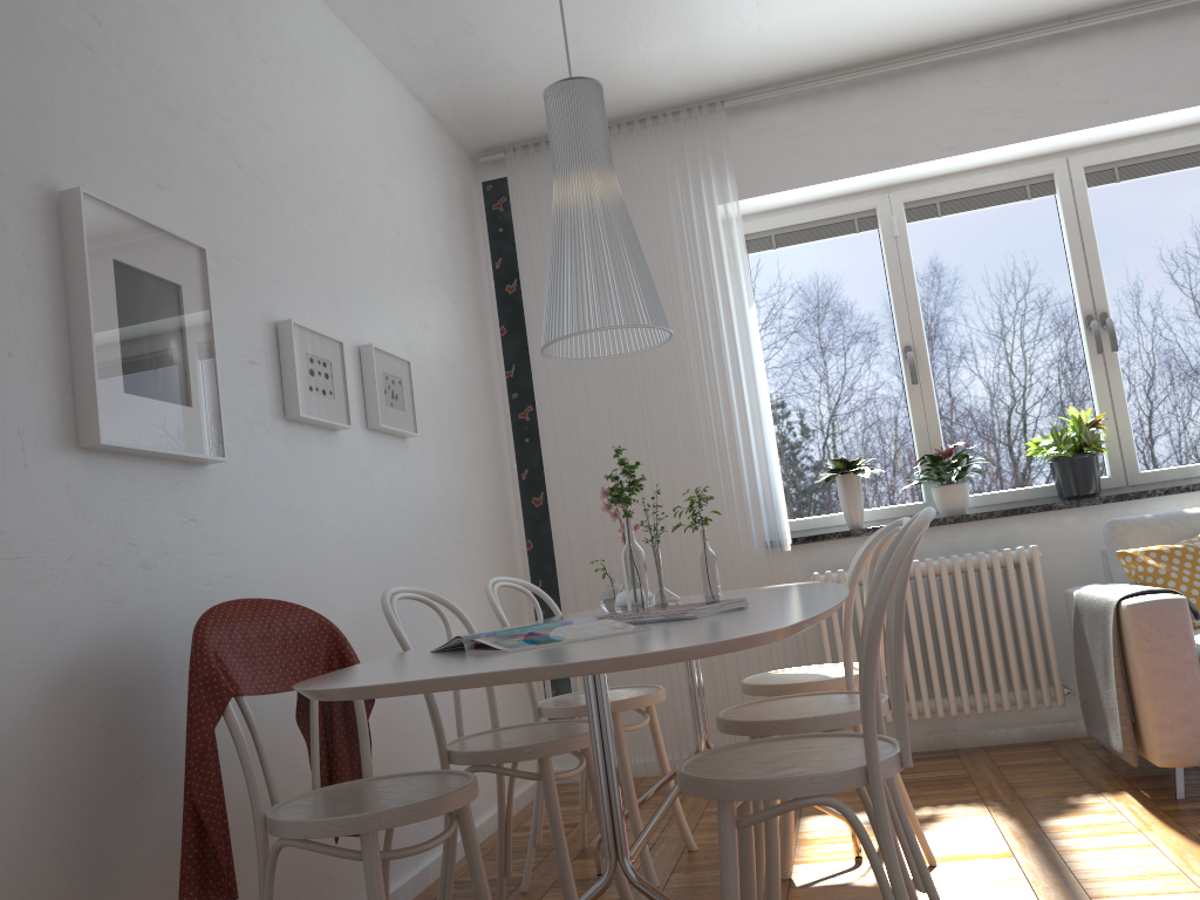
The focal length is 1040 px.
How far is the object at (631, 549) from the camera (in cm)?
273.9
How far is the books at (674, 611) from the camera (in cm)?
210.7
